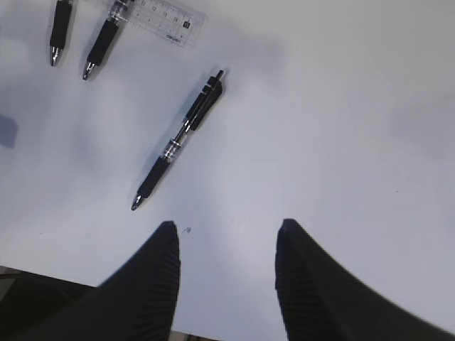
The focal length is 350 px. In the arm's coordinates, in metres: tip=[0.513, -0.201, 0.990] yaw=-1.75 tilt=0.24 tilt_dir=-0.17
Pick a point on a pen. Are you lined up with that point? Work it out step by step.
Pen: at (212, 90)
Where the gripper would land: (221, 145)
Error right in the image ≈ -0.008 m
Error up in the image ≈ 0.048 m
Image right, in the arm's axes = (cos(yaw), sin(yaw)) = (cos(-1.75), sin(-1.75)) = (-0.178, -0.984)
Image up, in the arm's axes = (-sin(yaw), cos(yaw)) = (0.984, -0.178)
Move = error right × image right + error up × image up = -0.008 × (-0.178, -0.984) + 0.048 × (0.984, -0.178) = (0.049, -0.001) m
Target = tip + move = (0.513, -0.201) + (0.049, -0.001) = (0.562, -0.202) m
Length of the move = √(0.049² + (-0.001)²) = 0.049 m
Lined up (within 0.02 m)? 0.049 ≥ 0.02, so no
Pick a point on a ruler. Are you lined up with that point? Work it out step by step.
Ruler: at (174, 21)
Where the gripper would land: (221, 145)
Error right in the image ≈ -0.039 m
Error up in the image ≈ 0.106 m
Image right, in the arm's axes = (cos(yaw), sin(yaw)) = (cos(-1.75), sin(-1.75)) = (-0.178, -0.984)
Image up, in the arm's axes = (-sin(yaw), cos(yaw)) = (0.984, -0.178)
Move = error right × image right + error up × image up = -0.039 × (-0.178, -0.984) + 0.106 × (0.984, -0.178) = (0.111, 0.020) m
Target = tip + move = (0.513, -0.201) + (0.111, 0.020) = (0.624, -0.181) m
Length of the move = √(0.111² + 0.020²) = 0.113 m
Lined up (within 0.02 m)? 0.113 ≥ 0.02, so no
